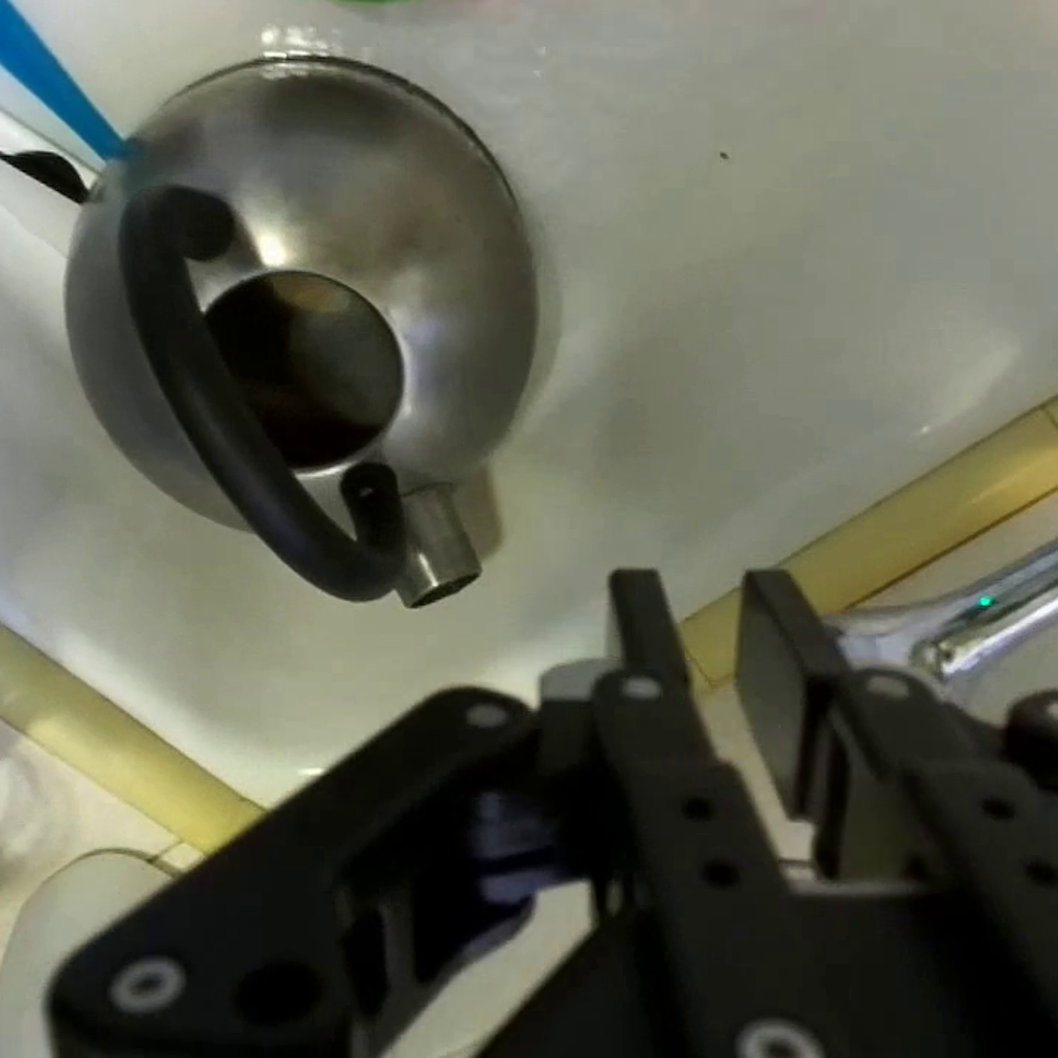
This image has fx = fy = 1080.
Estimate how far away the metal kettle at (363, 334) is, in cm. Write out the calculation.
True span ≈ 18.2 cm
Edges: (69, 261), (528, 375)
Apparent span = √((528 − 69)² + (375 − 261)²) = 473 px
Distance = focal length × true span ÷ apparent span = 1080 × 18.2 ÷ 473 = 41.6 cm
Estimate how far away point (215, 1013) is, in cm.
8.1
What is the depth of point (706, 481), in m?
0.438
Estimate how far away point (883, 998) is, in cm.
8.3
